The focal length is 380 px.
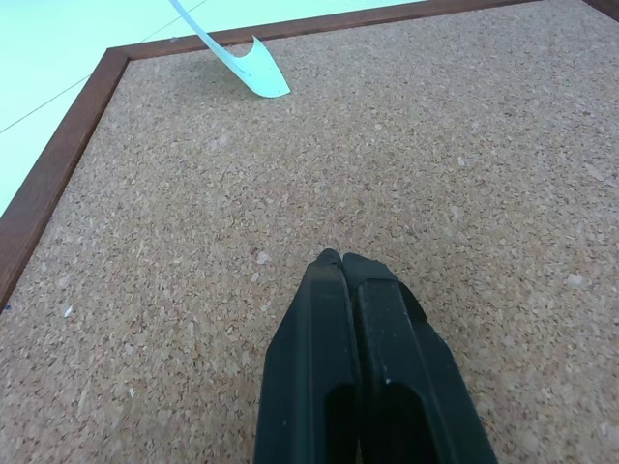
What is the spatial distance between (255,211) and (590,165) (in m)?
0.110

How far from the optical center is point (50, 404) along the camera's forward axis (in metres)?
0.091

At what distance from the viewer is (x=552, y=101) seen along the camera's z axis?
14.7 centimetres

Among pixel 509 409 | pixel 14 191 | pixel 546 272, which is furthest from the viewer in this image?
pixel 14 191

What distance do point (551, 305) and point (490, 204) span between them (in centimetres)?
3.6

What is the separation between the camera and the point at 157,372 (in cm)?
9.3

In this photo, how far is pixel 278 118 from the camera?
160 mm

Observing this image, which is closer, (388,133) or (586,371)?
(586,371)

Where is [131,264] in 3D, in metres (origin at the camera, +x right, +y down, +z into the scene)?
(-0.055, 0.009, 0.117)

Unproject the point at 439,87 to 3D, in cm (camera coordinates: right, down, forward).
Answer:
(5.5, -6.4, 16.3)

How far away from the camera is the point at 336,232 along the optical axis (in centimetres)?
11.6

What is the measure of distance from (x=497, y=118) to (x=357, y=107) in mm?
54

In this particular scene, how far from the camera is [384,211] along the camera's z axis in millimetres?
120

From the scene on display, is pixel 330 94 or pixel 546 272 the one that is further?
pixel 330 94

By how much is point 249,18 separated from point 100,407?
0.263 m

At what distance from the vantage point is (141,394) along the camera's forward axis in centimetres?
9.0

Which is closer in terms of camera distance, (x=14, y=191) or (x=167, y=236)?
(x=167, y=236)

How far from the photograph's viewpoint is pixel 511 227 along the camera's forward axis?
0.110 m

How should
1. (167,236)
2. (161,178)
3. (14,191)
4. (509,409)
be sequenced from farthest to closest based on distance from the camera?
(14,191) > (161,178) > (167,236) > (509,409)

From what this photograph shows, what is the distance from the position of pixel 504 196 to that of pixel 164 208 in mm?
112

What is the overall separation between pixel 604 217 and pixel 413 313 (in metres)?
0.075

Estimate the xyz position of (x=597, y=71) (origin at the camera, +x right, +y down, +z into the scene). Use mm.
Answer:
(120, -69, 158)

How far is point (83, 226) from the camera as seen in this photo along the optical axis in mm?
131
